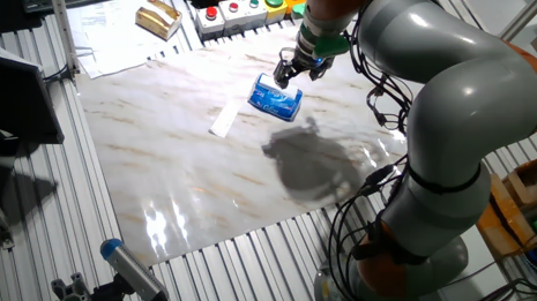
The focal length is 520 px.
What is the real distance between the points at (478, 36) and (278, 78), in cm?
53.2
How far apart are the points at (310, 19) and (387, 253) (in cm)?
49.1
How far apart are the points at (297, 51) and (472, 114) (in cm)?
56.8
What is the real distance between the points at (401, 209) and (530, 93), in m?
0.292
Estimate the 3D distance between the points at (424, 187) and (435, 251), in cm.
14.1
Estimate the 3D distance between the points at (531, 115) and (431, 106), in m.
0.133
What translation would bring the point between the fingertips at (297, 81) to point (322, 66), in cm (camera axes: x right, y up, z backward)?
5.9, 3.4, 3.2
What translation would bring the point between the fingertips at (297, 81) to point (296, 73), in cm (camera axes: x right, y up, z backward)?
-1.5, 1.0, 7.8
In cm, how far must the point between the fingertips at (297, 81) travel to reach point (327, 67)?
8.4
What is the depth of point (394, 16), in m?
0.844
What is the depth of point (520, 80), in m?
0.708
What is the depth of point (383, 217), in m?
0.952
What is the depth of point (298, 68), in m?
1.257
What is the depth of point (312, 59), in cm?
119.7
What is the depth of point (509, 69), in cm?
71.6
